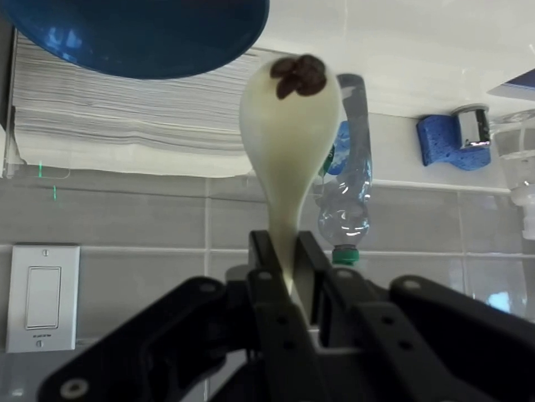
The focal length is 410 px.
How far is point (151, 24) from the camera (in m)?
0.342
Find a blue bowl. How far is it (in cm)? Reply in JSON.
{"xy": [149, 39], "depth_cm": 34.3}
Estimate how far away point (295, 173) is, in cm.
16.0
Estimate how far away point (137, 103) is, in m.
0.380
